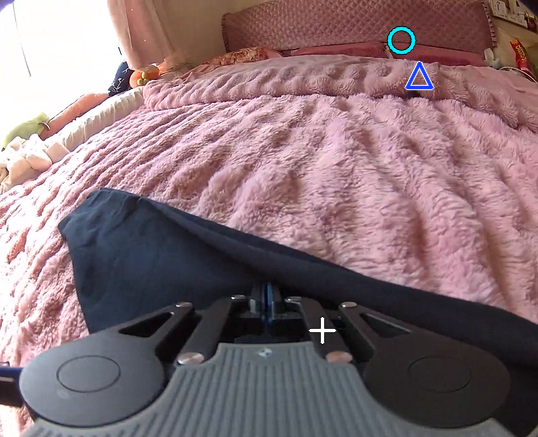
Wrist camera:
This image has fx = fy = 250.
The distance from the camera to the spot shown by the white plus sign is 6.9 centimetres.
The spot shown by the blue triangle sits 37.4 centimetres from the camera.
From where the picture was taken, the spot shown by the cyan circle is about 106.0 centimetres away.
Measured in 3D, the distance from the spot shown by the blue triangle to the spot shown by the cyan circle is 119.7 centimetres.
